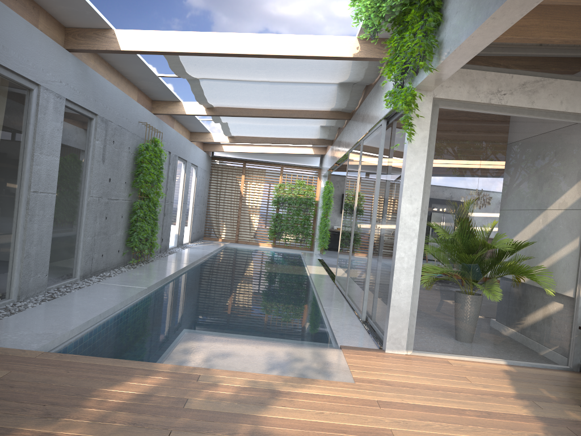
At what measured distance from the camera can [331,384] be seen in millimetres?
4021

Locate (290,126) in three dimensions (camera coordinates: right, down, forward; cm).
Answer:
(1, -240, 1320)

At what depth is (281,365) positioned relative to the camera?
4376 millimetres

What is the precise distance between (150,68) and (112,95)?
0.75 meters

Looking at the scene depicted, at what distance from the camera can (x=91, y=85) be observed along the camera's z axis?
7100mm

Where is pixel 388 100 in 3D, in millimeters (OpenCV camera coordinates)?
(1005, -1209, 5168)

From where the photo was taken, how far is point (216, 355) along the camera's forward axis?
4477mm

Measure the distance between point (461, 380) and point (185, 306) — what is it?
3.75 metres

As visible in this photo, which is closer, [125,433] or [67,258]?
[125,433]

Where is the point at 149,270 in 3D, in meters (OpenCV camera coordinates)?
(-2.60, 0.97, 9.28)

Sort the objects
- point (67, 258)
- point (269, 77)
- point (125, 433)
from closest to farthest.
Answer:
1. point (125, 433)
2. point (67, 258)
3. point (269, 77)

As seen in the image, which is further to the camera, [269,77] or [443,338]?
[269,77]

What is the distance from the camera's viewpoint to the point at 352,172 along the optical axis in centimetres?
945

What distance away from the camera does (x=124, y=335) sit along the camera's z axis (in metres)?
5.12

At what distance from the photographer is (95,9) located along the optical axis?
581 cm

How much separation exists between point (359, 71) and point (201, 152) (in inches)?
383

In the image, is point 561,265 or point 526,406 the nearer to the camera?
point 526,406

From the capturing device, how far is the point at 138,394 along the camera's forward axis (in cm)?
340

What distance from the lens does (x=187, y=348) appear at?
4.61 metres

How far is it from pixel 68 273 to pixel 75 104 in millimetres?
2381

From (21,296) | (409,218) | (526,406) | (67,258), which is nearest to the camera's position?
(526,406)

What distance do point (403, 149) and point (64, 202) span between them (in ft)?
14.8

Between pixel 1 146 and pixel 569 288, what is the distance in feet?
19.9
